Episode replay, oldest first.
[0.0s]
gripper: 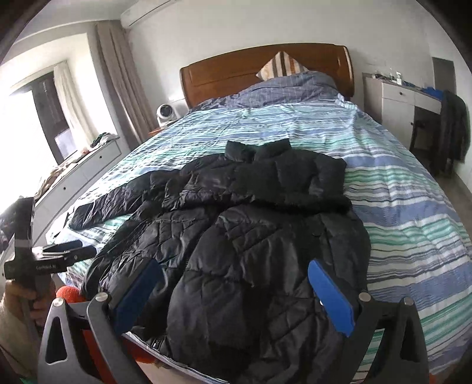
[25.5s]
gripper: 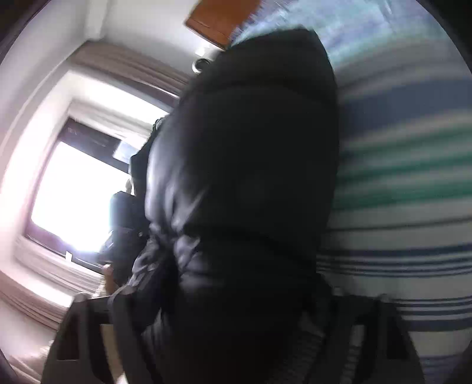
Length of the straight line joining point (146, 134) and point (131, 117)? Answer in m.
0.35m
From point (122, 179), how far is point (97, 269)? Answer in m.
1.36m
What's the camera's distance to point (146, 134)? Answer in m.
2.29m
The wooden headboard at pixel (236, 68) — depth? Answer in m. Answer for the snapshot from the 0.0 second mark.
1.46m
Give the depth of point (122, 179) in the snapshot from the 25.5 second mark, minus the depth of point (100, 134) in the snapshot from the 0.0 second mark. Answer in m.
0.48m
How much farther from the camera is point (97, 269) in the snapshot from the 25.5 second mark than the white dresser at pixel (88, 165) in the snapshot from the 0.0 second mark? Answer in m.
0.29m
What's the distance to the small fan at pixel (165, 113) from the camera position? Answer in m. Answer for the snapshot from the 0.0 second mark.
1.97m
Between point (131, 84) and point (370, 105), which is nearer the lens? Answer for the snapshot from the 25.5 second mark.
point (370, 105)
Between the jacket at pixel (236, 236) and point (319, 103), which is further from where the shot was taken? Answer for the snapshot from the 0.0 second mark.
point (319, 103)
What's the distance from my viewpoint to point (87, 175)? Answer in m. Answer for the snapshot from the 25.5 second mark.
2.04m
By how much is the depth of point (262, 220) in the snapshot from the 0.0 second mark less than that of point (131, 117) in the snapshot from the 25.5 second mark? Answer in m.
1.79m
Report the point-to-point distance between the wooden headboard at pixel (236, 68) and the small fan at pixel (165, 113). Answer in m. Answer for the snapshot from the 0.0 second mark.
1.04m
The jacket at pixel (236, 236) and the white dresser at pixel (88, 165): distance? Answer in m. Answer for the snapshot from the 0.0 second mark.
2.18m
